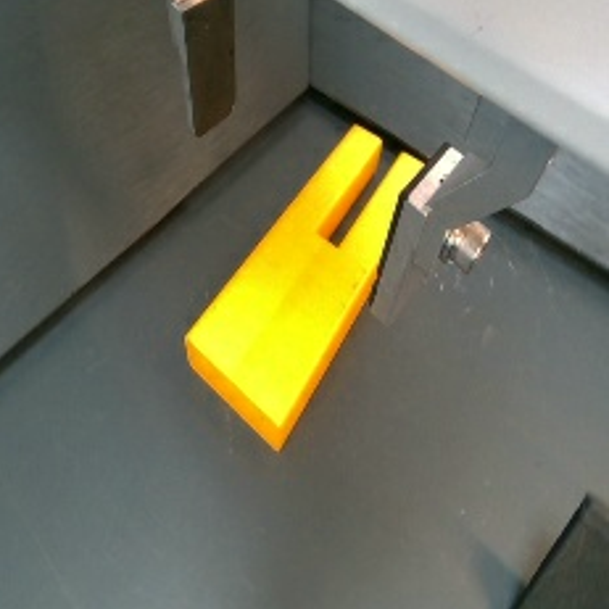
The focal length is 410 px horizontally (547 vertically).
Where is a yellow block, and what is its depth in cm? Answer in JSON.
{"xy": [264, 344], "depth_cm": 17.9}
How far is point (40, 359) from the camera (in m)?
0.196
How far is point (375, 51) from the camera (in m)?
0.274
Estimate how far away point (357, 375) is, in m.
0.195
